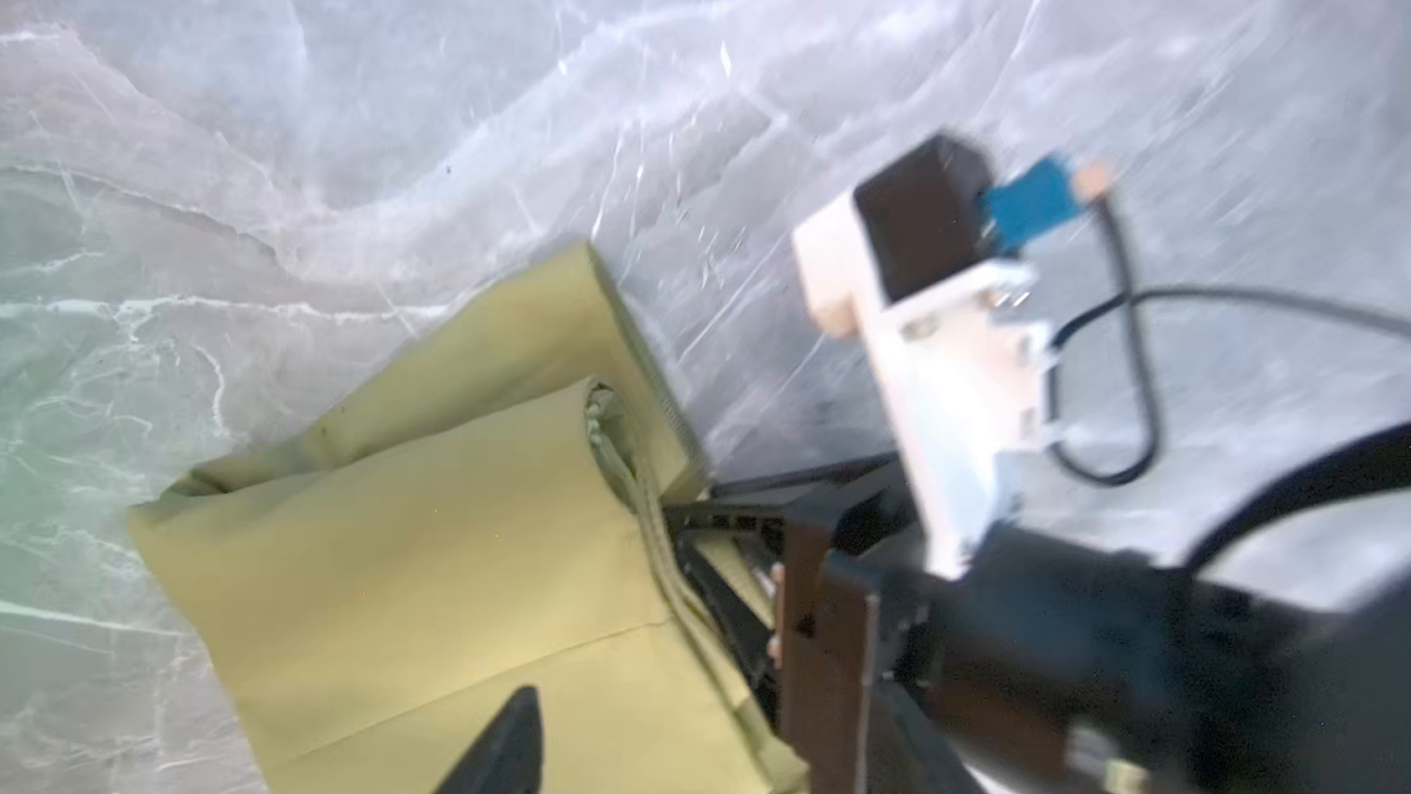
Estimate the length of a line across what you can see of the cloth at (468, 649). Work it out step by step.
Real size ≈ 17.1 cm
Edge pixels: (255, 756), (670, 550)
Size in the image = √((670 − 255)² + (756 − 550)²) = 463 px
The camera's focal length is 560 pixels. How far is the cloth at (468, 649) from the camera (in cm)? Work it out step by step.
Depth = focal length × real size / size in the image = 560 × 17.1 / 463 = 20.7 cm
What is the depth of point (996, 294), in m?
0.128
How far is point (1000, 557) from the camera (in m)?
0.131
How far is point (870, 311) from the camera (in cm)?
13.8
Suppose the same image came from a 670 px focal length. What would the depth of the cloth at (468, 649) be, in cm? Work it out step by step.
Depth = focal length × real size / size in the image = 670 × 17.1 / 463 = 24.7 cm
